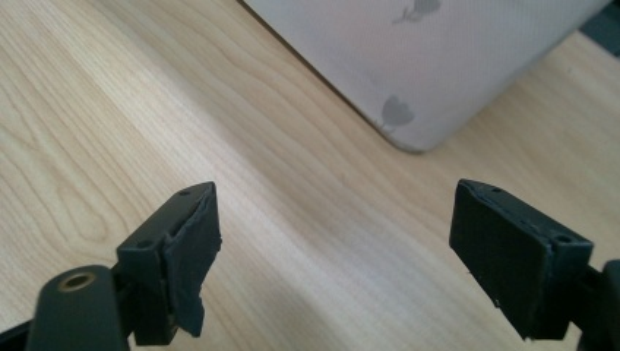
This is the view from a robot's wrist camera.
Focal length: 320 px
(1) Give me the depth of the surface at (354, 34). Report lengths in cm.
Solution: 16.8
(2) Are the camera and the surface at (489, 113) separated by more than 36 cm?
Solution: no
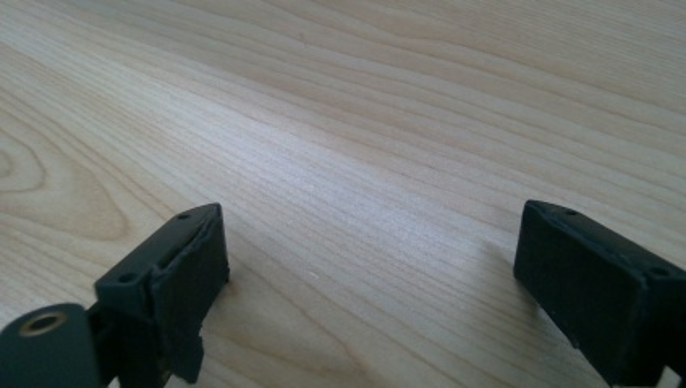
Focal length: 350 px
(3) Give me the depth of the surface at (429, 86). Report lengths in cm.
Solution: 13.6
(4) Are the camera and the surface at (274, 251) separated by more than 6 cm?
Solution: yes
